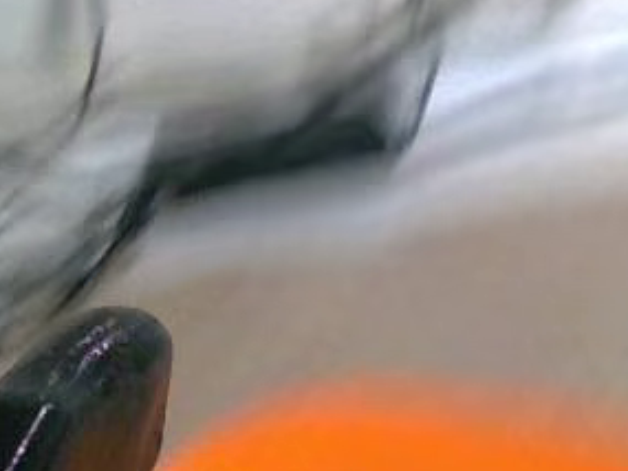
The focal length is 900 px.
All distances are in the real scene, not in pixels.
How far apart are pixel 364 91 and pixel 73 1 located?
0.17 meters

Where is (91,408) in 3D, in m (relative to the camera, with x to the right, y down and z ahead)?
(-0.019, 0.015, 0.077)

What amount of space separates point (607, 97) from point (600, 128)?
3.7 centimetres

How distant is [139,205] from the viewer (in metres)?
0.49

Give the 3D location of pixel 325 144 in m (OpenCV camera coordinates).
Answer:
(0.007, -0.049, 0.494)

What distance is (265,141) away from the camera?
0.50 meters

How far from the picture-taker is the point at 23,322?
1.390ft

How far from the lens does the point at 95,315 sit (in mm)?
98

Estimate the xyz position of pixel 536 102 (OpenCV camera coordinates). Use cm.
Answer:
(13.2, -7.8, 52.5)

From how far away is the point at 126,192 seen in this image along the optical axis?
0.51 meters

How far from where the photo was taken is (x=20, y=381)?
0.258 feet

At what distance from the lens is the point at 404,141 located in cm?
51.7

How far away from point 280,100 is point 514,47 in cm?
14.5

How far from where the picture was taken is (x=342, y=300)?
390 millimetres

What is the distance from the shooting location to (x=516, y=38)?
0.53m
